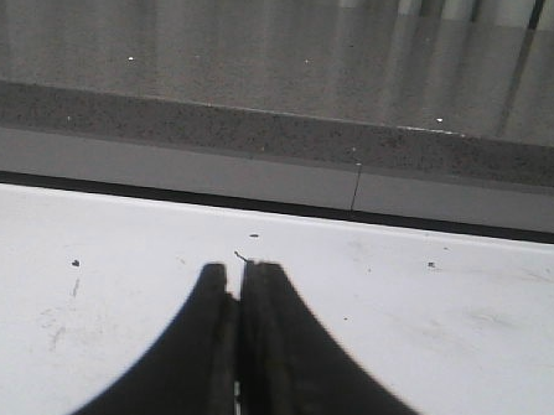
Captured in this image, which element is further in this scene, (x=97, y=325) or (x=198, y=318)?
(x=97, y=325)

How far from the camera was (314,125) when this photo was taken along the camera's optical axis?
51.5 cm

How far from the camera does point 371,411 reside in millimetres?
73

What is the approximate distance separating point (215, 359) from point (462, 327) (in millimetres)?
386

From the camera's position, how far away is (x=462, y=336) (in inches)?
17.02

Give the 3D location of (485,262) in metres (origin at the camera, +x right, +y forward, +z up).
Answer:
(0.174, 0.527, -0.045)

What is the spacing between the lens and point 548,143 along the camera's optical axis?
1.734 feet

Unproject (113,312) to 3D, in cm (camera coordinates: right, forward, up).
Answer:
(-10.7, 39.8, -6.9)

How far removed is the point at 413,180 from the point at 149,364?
1.592 feet

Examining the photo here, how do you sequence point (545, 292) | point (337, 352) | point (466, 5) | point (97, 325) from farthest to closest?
point (466, 5) > point (545, 292) > point (97, 325) > point (337, 352)

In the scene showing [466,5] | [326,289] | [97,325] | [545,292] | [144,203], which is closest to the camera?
[97,325]

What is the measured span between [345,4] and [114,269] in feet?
2.648

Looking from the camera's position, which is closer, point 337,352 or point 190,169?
point 337,352

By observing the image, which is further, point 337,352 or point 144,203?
point 144,203

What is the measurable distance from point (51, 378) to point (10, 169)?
10.35 inches

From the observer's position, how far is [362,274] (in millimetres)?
484

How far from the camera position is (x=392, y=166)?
533 millimetres

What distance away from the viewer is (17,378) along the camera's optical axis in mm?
337

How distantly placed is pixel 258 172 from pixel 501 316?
22.6cm

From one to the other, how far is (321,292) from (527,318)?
150mm

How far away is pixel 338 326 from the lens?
42.1 cm

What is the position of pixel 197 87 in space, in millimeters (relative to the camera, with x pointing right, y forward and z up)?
(-72, 545, 110)

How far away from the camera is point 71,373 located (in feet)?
1.136
